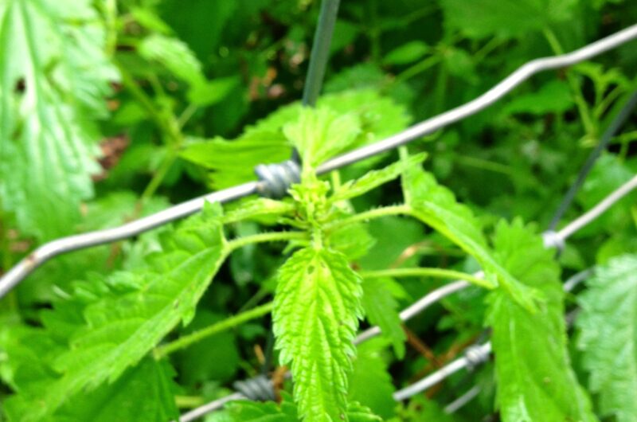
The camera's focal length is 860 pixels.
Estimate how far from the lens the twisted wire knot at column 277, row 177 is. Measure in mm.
Around 262 millimetres

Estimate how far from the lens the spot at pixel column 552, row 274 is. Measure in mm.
Around 304 millimetres

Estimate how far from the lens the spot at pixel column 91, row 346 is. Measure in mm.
Around 258 millimetres

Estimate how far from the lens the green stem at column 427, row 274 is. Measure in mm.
Around 278 millimetres

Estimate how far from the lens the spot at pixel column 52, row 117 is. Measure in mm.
Around 384 millimetres

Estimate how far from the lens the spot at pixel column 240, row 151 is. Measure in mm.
Around 292 millimetres

